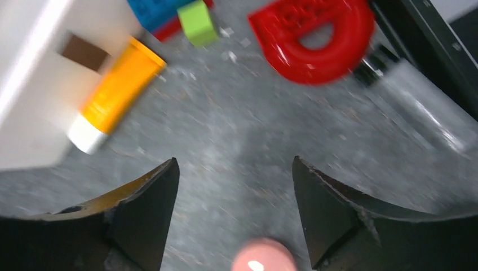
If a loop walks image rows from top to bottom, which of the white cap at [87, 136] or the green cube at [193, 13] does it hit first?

the green cube

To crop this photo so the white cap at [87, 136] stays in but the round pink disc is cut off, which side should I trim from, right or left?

right

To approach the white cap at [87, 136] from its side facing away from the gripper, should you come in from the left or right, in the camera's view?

left

